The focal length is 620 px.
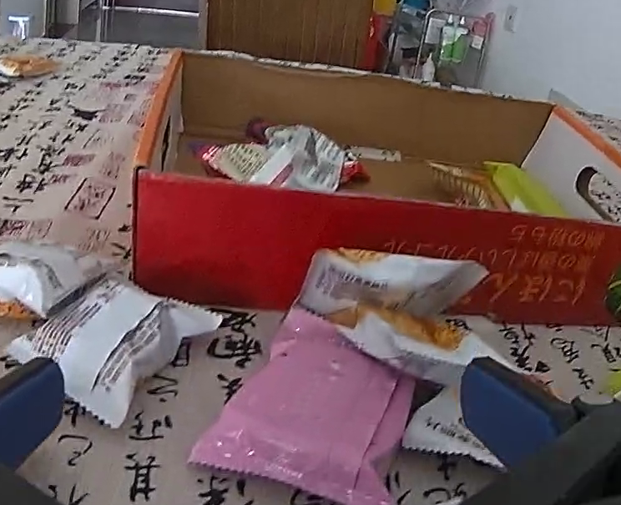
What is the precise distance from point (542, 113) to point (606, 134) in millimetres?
299

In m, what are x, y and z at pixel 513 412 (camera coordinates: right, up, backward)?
(0.041, -0.032, -0.118)

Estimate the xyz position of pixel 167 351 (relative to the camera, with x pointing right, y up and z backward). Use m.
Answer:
(-0.059, -0.042, -0.254)

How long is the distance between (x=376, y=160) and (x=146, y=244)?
0.271 m

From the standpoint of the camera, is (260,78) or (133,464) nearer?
(133,464)

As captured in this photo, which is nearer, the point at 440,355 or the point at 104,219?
the point at 440,355

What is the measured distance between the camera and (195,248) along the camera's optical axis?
0.285m

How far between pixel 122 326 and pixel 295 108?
293mm

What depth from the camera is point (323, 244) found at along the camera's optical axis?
28.9 cm

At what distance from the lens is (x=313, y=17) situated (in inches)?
49.18

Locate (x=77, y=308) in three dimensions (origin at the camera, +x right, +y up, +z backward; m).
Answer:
(-0.096, -0.024, -0.246)

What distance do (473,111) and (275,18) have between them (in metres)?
0.829

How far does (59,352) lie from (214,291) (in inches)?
3.51

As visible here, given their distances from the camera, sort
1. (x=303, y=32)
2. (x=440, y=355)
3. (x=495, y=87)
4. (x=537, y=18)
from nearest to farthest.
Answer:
(x=440, y=355)
(x=303, y=32)
(x=537, y=18)
(x=495, y=87)

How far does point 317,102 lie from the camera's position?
487 millimetres

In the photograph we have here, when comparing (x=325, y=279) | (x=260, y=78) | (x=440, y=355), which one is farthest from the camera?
(x=260, y=78)

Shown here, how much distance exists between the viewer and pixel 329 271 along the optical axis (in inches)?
10.33

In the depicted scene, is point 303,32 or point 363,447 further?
point 303,32

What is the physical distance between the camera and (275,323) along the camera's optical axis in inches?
11.94

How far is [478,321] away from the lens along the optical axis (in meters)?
0.333

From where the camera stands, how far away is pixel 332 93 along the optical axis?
484 millimetres

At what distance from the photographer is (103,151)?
43.4 cm

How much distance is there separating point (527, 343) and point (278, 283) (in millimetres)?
141
